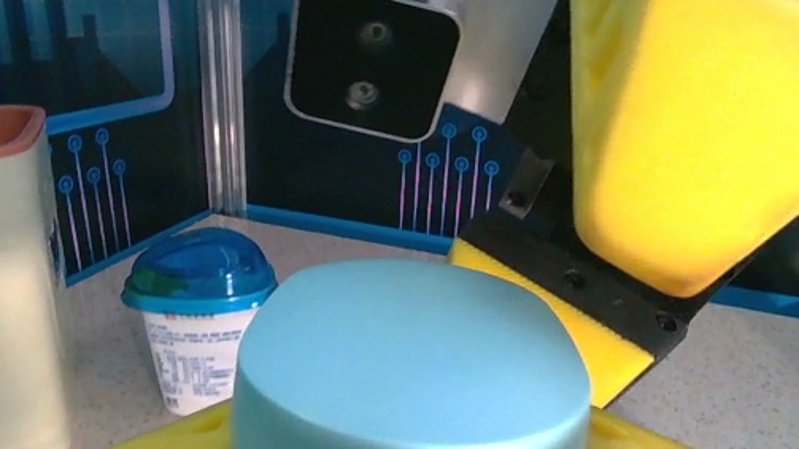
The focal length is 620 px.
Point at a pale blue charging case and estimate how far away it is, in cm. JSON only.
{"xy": [410, 395], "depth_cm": 5.7}
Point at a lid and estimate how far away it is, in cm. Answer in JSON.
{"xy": [205, 270], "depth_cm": 40.3}
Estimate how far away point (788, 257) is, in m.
0.652
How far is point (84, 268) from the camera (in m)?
0.669
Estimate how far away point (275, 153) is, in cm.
83.6
